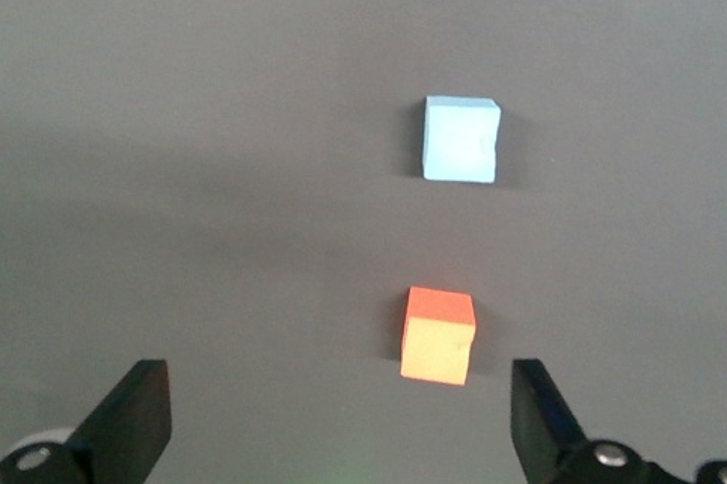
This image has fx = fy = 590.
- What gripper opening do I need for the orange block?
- about 6.1cm
